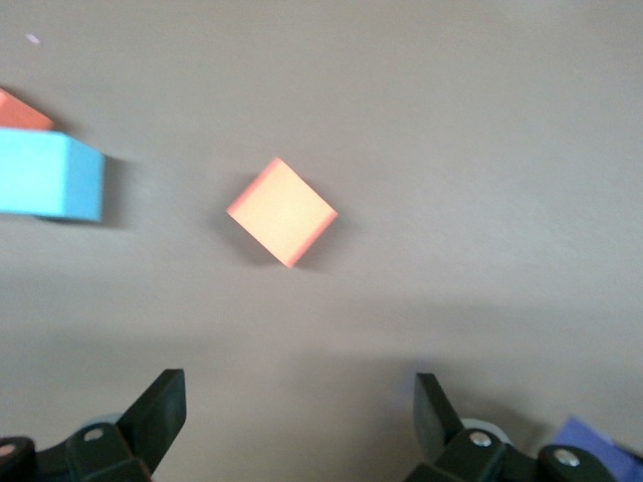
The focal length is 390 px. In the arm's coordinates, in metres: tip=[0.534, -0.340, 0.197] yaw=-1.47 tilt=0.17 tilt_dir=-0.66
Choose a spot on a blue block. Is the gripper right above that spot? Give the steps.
Blue block: at (50, 173)
Where the gripper would land: (288, 320)
Gap right in the image ≈ -0.179 m
Gap up in the image ≈ 0.126 m
Image right, in the arm's axes = (cos(yaw), sin(yaw)) = (cos(-1.47), sin(-1.47)) = (0.101, -0.995)
Image up, in the arm's axes = (-sin(yaw), cos(yaw)) = (0.995, 0.101)
Move = gap right · image right + gap up · image up = -0.179 · (0.101, -0.995) + 0.126 · (0.995, 0.101) = (0.107, 0.191) m
Goal = tip + move = (0.534, -0.340) + (0.107, 0.191) = (0.641, -0.149) m
Distance to move = √(0.107² + 0.191²) = 0.219 m
Lined up (within 0.02 m)? 0.219 ≥ 0.02, so no
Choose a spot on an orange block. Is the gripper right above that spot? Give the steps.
Orange block: at (277, 208)
Where the gripper would land: (288, 320)
Gap right in the image ≈ -0.009 m
Gap up in the image ≈ 0.097 m
Image right, in the arm's axes = (cos(yaw), sin(yaw)) = (cos(-1.47), sin(-1.47)) = (0.101, -0.995)
Image up, in the arm's axes = (-sin(yaw), cos(yaw)) = (0.995, 0.101)
Move = gap right · image right + gap up · image up = -0.009 · (0.101, -0.995) + 0.097 · (0.995, 0.101) = (0.096, 0.019) m
Goal = tip + move = (0.534, -0.340) + (0.096, 0.019) = (0.630, -0.321) m
Distance to move = √(0.096² + 0.019²) = 0.098 m
Lined up (within 0.02 m)? 0.098 ≥ 0.02, so no
